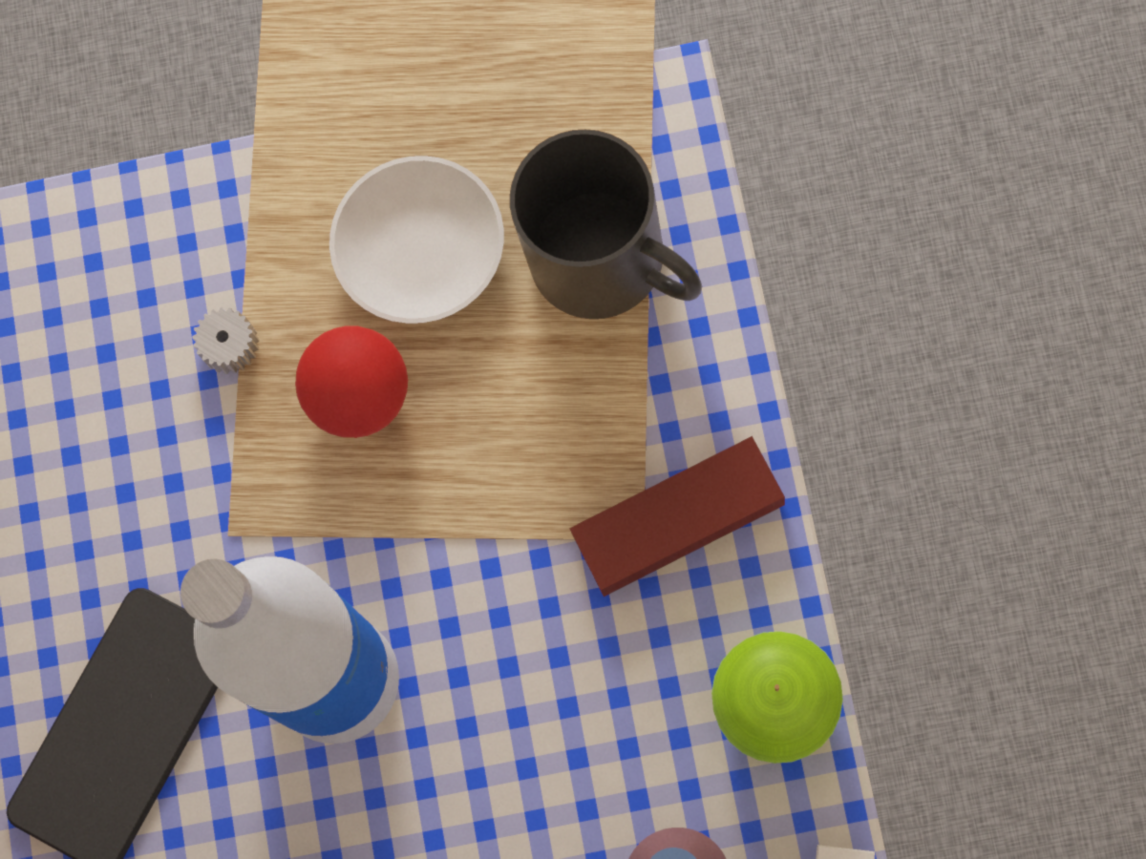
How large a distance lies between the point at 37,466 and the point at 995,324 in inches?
45.81

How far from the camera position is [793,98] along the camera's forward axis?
7.711 feet

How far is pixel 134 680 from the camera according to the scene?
134.6 centimetres

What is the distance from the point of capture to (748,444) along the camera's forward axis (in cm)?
132.9

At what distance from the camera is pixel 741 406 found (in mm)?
1362

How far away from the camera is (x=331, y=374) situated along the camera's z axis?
1.318m

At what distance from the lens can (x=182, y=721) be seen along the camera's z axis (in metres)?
1.337

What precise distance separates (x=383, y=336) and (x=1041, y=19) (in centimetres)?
122.1

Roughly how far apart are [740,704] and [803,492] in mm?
152

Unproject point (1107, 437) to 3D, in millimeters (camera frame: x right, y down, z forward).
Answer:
(525, 8, 2235)

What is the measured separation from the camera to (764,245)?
2314mm

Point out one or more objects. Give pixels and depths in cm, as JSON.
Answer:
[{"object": "phone", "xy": [116, 733], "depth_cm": 133.9}, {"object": "gear", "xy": [229, 332], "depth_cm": 137.9}]

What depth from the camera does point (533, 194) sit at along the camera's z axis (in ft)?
4.413

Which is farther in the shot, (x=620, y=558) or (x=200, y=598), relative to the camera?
(x=620, y=558)

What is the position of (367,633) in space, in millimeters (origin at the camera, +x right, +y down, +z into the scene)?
(-113, 112, 1248)

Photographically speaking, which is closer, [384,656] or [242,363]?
[384,656]

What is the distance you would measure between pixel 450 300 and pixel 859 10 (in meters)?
1.114

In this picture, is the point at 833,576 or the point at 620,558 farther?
the point at 833,576
